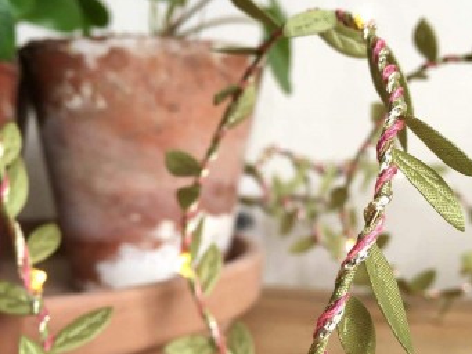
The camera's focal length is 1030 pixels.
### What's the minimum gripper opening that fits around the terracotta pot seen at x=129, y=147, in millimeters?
approximately 95 millimeters

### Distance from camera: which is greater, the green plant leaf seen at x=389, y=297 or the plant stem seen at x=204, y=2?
the plant stem

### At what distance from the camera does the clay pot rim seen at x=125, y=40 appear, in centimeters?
approximately 38.3 centimeters

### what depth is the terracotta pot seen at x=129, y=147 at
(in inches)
approximately 15.4 inches

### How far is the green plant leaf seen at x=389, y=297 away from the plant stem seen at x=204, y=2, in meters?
approximately 0.236 meters

